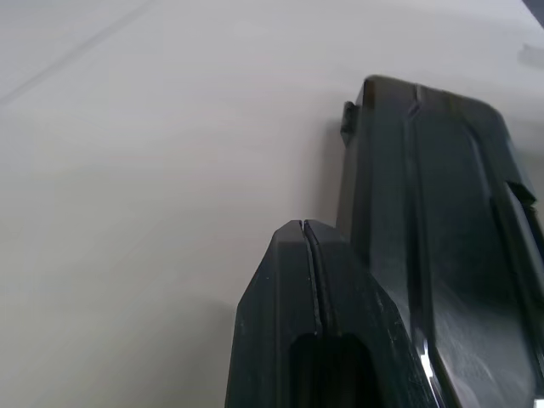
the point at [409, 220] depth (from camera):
4.6 in
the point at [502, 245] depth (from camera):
4.6 in
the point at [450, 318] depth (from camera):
3.8 in
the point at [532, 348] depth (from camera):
3.7 in
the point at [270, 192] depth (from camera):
5.9 in
